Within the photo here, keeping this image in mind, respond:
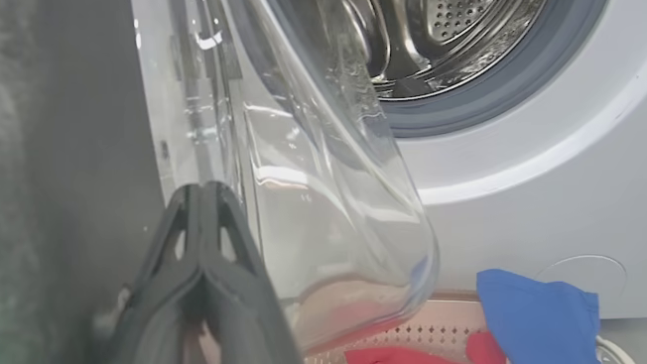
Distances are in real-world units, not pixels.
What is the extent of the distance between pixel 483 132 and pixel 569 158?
9.0cm

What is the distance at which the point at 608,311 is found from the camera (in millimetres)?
704

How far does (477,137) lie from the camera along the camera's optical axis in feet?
1.899

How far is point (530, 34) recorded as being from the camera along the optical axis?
549 millimetres

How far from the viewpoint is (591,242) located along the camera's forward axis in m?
0.638

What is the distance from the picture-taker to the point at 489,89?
55.7 cm

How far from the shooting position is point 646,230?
63.1 cm

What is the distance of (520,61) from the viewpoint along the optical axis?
21.64 inches

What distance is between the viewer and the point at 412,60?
0.929 m

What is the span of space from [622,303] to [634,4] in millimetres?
383

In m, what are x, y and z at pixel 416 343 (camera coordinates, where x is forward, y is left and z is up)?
(0.607, -0.105, -0.189)

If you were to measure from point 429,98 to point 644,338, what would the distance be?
451mm

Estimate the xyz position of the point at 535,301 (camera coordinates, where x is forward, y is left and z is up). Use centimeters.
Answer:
(53.7, -20.8, -11.9)

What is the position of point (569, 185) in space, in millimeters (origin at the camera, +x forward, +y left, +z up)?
(592, -265, -4)

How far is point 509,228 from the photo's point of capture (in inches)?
24.54
